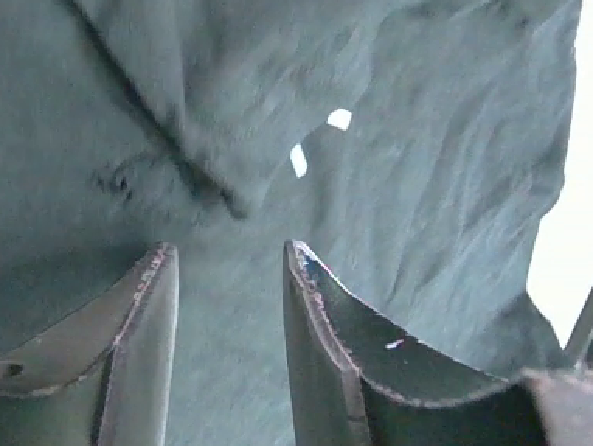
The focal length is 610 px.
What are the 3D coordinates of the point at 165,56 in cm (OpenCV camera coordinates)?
(-2.9, -3.7, 13.1)

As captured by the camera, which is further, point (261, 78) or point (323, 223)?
point (323, 223)

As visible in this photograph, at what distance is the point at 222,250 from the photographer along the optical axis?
0.167m

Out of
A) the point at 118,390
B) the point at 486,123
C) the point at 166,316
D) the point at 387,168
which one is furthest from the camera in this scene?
the point at 486,123

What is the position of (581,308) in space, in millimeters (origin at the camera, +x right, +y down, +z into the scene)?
(187, 55, 429)

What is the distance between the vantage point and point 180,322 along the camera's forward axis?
163 millimetres

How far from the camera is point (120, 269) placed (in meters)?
0.143

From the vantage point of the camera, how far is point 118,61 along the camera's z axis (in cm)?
12.5

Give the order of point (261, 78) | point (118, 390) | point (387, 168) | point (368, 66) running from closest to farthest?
point (118, 390) → point (261, 78) → point (368, 66) → point (387, 168)

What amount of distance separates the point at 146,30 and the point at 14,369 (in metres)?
0.079

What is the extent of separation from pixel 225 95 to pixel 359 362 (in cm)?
8.8

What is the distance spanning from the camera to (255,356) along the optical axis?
0.190 meters

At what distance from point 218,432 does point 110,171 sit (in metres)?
0.094

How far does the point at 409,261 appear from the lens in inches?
9.53

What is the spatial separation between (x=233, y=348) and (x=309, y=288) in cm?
7.7

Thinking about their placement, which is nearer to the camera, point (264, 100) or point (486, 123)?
point (264, 100)

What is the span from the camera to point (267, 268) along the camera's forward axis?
18.3 centimetres

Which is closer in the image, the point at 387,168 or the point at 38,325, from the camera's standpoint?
the point at 38,325

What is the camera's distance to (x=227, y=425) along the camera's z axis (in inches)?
7.44

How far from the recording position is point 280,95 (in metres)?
0.164

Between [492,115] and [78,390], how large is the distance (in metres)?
0.234

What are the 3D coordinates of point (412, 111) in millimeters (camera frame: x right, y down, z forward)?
(40, -40, 217)

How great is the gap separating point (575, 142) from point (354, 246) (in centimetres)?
19.0
